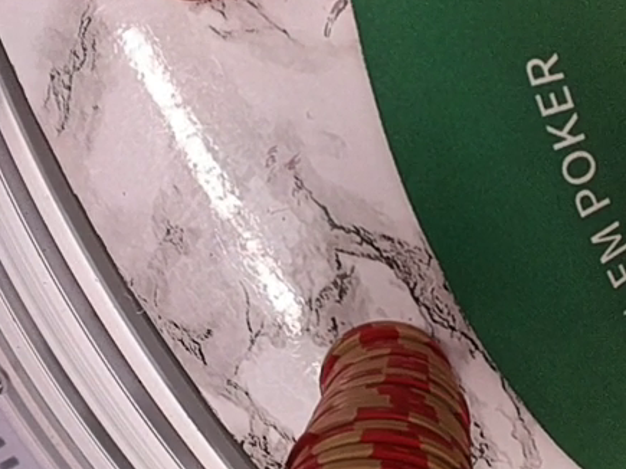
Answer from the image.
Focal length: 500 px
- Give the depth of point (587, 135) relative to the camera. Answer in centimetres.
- around 12.2 cm
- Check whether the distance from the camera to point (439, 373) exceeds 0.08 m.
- yes
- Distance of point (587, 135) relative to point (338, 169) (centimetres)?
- around 7.1 cm
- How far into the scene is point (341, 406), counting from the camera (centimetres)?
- around 10.0 cm
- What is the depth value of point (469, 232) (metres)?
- around 0.132 m
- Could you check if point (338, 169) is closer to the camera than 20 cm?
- yes
